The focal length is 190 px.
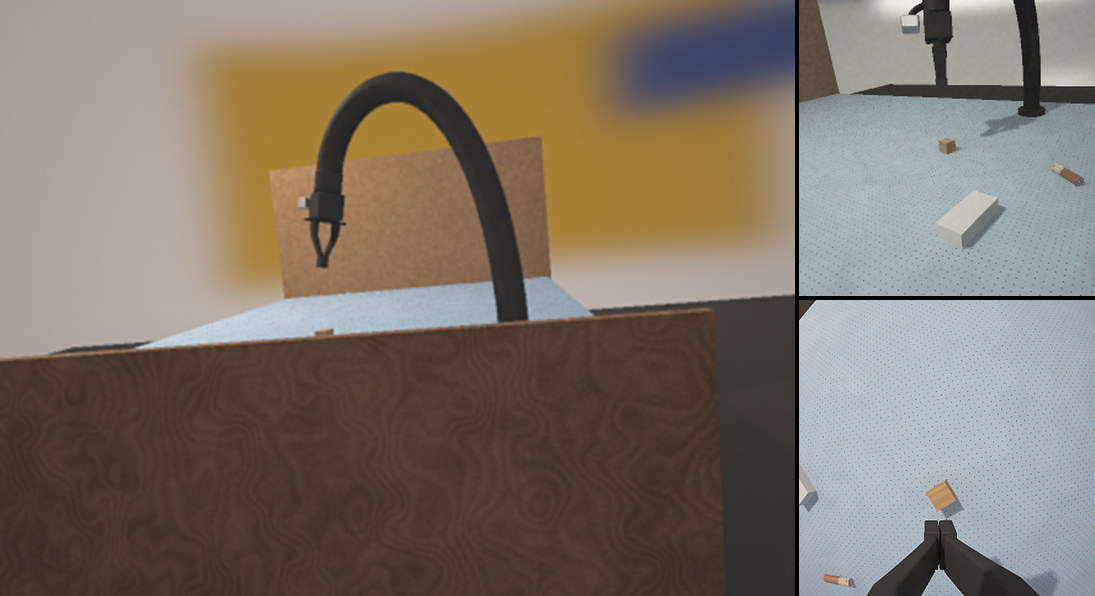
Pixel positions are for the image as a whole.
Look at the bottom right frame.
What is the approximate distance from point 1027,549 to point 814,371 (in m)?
0.505

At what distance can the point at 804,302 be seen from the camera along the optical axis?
1056 mm

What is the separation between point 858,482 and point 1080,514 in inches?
14.71

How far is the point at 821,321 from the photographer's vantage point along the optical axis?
1.020 feet

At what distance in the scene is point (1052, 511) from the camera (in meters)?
0.266

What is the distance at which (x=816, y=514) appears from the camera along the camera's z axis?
293 mm

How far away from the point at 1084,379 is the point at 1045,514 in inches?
9.24

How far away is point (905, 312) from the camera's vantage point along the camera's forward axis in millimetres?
295

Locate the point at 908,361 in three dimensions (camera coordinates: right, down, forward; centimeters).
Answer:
(-5.9, -14.1, 29.1)

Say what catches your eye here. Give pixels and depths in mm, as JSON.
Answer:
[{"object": "battery", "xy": [838, 580], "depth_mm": 268}, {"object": "block", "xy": [941, 495], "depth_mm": 250}]

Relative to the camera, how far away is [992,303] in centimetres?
28.5

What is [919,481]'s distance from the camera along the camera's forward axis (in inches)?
11.11

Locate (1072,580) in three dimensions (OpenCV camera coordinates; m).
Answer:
(0.247, 0.243, 0.255)

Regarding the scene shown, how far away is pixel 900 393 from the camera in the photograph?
28.9 cm

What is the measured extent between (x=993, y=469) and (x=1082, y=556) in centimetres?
24.4
